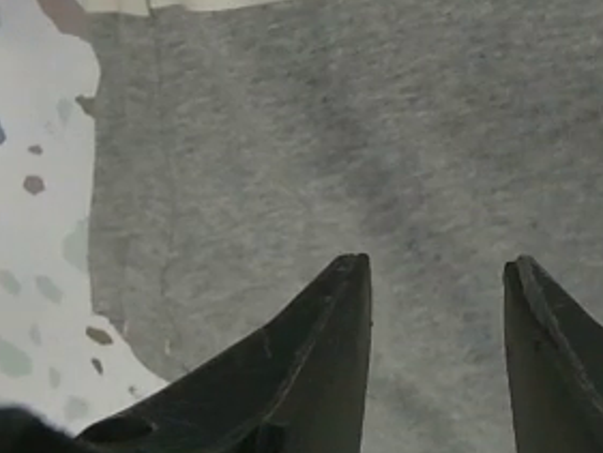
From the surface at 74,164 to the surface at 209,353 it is 7.1cm.
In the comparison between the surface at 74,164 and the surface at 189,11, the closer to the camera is the surface at 189,11.
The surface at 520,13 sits 18.4cm from the camera.
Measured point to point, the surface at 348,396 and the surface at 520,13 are 10.8cm apart.
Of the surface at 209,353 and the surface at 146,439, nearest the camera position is the surface at 146,439.
